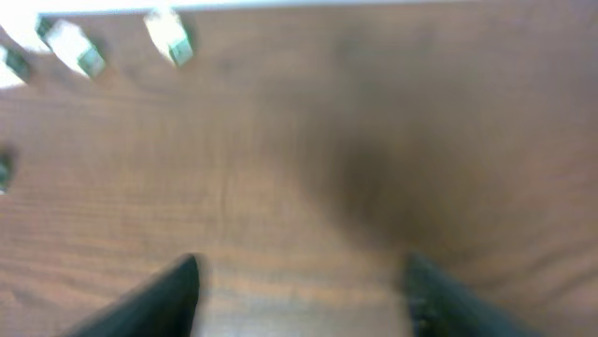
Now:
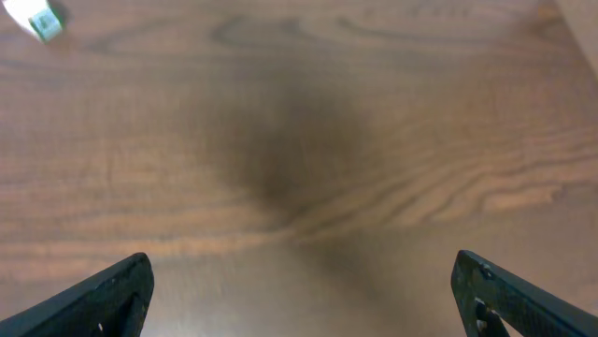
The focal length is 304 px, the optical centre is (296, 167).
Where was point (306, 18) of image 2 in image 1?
[437, 34]
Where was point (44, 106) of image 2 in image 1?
[170, 128]
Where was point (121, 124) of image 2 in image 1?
[236, 150]
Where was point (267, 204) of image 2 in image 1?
[387, 254]
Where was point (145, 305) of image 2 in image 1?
on the gripper
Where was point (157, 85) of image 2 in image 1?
[273, 110]
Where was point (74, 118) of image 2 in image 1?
[195, 142]
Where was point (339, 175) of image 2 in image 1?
[478, 227]
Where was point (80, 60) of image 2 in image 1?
[204, 83]
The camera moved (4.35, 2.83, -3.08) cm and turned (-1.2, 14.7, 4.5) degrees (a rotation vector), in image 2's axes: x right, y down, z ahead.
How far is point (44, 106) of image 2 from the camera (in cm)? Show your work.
Same point in image 1: (170, 128)
Lens distortion: small
Corrected for the turn = (170, 128) rotated by (1.2, -14.7, -4.5) degrees = (61, 130)
Shift in y = 130 − 106 = 24 px
Pixels from centre = 130 − 167 = -37 px
Depth = (focal length × move down − pixels from centre × move ahead) ÷ shift = (304 × 2.83 − (-37) × (-3.08)) ÷ 24 = (860.32 − 113.96) ÷ 24 = 746.36 ÷ 24 = 31.1 cm
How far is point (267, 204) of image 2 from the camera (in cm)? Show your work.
Same point in image 1: (387, 254)
Lens distortion: small
Corrected for the turn = (387, 254) rotated by (1.2, -14.7, -4.5) degrees = (312, 239)
Shift in x = 312 − 267 = 45 px
Pixels from centre = 312 − 296 = 16 px
Depth = (focal length × move right − pixels from centre × move ahead) ÷ shift = (304 × 4.35 − 16 × (-3.08)) ÷ 45 = (1322.4 − (-49.28)) ÷ 45 = 1371.68 ÷ 45 = 30.5 cm
